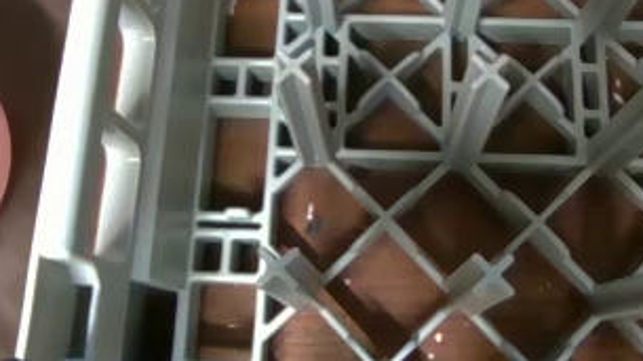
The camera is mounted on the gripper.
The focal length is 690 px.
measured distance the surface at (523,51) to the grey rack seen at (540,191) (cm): 6
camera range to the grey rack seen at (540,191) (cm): 25
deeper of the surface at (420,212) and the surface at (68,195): surface at (420,212)
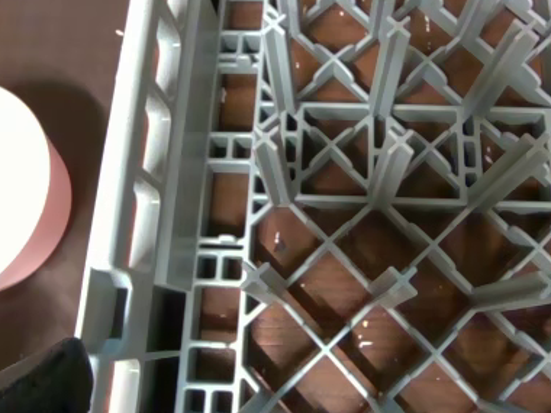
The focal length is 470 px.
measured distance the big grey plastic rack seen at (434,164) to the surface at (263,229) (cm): 10
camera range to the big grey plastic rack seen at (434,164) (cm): 25
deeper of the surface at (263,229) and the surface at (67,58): surface at (67,58)
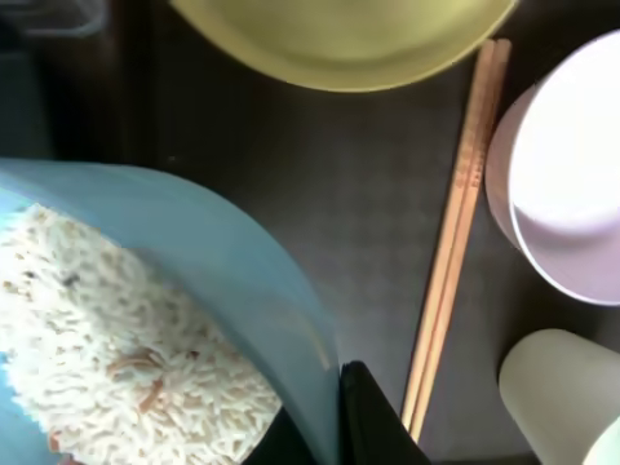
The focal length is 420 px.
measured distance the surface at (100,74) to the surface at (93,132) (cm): 3
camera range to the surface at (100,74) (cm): 19
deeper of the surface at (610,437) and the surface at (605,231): surface at (605,231)
